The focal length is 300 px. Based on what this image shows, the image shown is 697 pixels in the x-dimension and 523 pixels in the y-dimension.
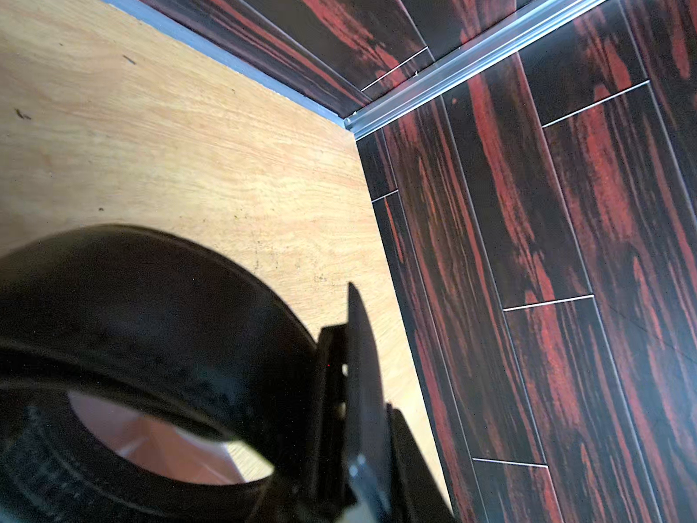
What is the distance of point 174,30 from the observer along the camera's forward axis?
256mm

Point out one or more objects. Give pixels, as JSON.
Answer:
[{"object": "coiled belt", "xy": [116, 290]}]

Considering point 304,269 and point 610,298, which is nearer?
point 304,269

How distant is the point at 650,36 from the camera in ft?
1.214

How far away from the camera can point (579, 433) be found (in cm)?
43.5

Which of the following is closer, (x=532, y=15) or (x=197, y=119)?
(x=197, y=119)

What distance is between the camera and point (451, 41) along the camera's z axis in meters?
0.430

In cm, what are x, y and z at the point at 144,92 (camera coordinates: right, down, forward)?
(-15.2, -11.7, 21.3)

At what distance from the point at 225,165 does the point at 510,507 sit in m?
0.621

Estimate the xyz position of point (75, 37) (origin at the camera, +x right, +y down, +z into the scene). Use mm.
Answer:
(-176, -134, 181)

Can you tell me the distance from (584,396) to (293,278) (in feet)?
1.422

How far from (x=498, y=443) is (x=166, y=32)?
0.649m

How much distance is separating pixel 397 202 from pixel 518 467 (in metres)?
0.439

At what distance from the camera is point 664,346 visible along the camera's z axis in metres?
0.386

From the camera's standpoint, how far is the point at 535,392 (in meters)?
0.457

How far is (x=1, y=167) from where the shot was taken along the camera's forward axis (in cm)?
13.8

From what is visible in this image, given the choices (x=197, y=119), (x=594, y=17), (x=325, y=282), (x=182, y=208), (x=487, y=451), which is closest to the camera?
(x=182, y=208)

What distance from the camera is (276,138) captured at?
0.341 m
